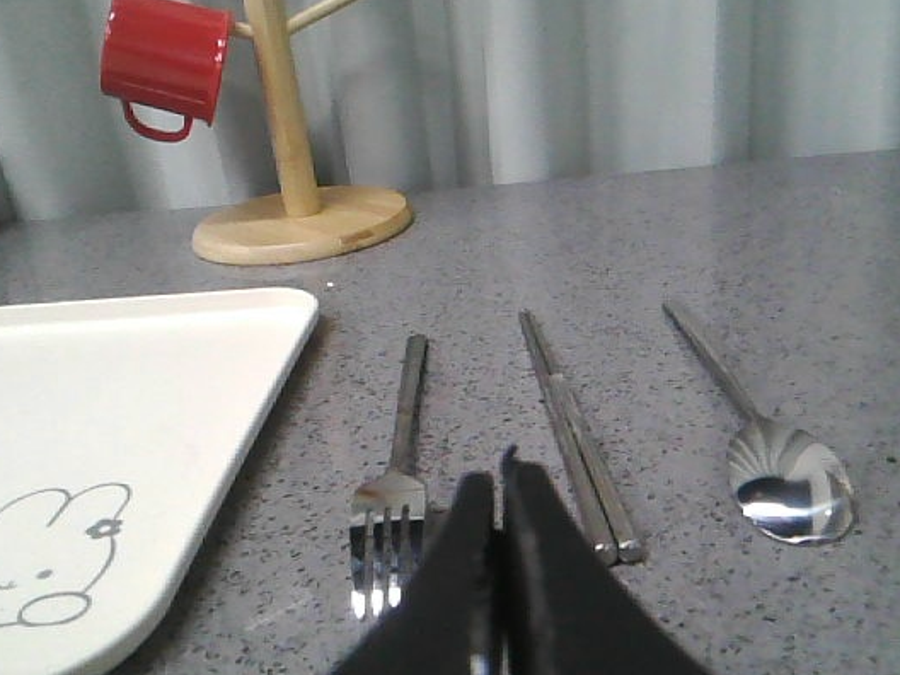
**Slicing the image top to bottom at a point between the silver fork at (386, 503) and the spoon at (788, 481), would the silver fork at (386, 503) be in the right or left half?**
Left

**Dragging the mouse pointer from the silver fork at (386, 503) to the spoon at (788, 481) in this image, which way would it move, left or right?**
Right

